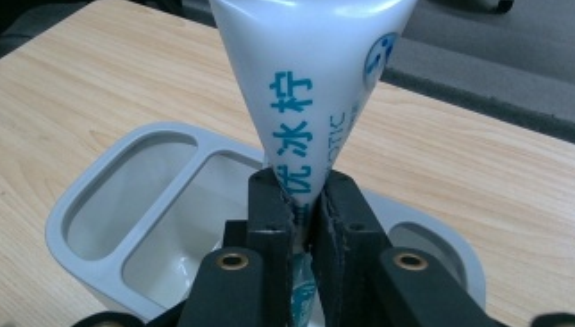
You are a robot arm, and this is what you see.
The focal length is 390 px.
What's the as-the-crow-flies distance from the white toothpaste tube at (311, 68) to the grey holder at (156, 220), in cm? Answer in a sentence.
The grey holder at (156, 220) lies at a distance from the white toothpaste tube at (311, 68) of about 9.9 cm.

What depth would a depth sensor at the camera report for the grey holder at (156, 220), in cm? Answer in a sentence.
From where the picture was taken, the grey holder at (156, 220) is about 14.2 cm away.

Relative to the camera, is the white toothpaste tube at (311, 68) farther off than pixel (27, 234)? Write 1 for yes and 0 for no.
0

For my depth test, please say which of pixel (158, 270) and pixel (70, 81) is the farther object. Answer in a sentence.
Seen from the camera, of pixel (158, 270) and pixel (70, 81) the further one is pixel (70, 81).

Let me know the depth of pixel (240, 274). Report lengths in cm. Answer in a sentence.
The distance between the lens and pixel (240, 274) is 6.6 cm.

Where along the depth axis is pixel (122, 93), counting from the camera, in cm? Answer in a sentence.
Pixel (122, 93) lies at roughly 35.3 cm from the camera.

